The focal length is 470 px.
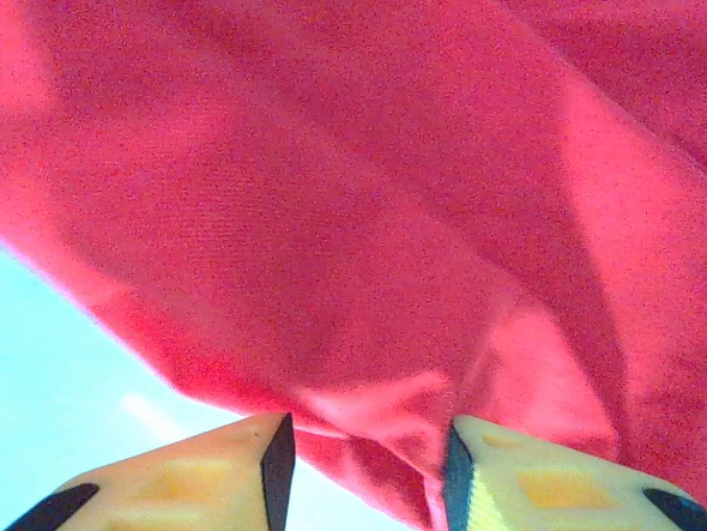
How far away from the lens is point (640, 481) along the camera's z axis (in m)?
0.07

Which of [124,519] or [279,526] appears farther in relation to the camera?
[279,526]

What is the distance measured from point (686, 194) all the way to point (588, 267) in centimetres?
4.3

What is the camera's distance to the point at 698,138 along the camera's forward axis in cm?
18.3

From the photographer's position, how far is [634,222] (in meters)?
0.17

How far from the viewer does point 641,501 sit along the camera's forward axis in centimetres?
6.1

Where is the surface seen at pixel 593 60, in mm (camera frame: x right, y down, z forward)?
(97, -83, 187)

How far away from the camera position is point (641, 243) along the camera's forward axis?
0.17 meters

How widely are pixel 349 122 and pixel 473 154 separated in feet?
0.15

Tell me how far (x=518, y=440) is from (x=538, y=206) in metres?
0.11

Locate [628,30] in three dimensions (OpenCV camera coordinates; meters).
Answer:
(0.111, -0.095, 0.188)

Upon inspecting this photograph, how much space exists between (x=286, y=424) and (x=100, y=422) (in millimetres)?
198

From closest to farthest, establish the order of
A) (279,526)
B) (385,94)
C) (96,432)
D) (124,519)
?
(124,519) → (279,526) → (385,94) → (96,432)

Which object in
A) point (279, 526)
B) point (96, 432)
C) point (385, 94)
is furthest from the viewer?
point (96, 432)

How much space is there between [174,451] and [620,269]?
0.16 m

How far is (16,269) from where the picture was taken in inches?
10.46

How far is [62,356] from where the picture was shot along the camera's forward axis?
25.1 centimetres

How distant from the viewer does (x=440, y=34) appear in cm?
16.6

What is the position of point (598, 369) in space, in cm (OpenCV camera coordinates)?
(9.0, 3.8, 17.0)

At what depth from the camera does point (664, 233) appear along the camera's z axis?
17.0 centimetres

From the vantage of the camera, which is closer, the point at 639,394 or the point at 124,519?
the point at 124,519

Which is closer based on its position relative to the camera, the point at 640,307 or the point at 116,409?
the point at 640,307

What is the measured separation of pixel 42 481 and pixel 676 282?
30.3 cm
